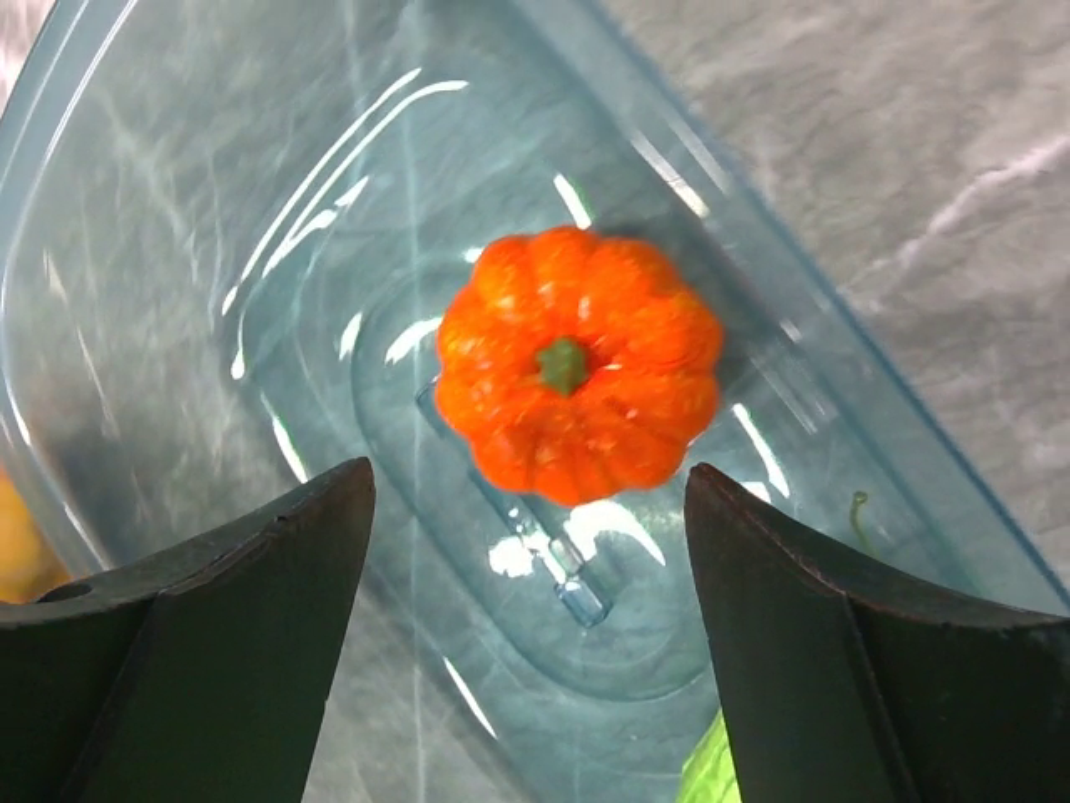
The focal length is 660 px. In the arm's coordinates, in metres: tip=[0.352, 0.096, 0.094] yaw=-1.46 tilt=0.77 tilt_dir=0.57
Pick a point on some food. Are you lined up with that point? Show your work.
Food: at (580, 350)
Where the gripper would land if lowered straight down: (564, 452)
Error right in the image ~ 0.003 m
Error up in the image ~ 0.026 m
Image right, in the arm's axes = (cos(yaw), sin(yaw)) = (cos(-1.46), sin(-1.46)) = (0.111, -0.994)
Image up, in the arm's axes = (-sin(yaw), cos(yaw)) = (0.994, 0.111)
Move = error right * image right + error up * image up = 0.003 * (0.111, -0.994) + 0.026 * (0.994, 0.111) = (0.026, 0.000) m
New position = tip + move = (0.352, 0.096) + (0.026, 0.000) = (0.378, 0.096) m
Length of the move = sqrt(0.026**2 + 0.000**2) = 0.026 m
Lined up (within 0.02 m)? 0.026 >= 0.02, so no
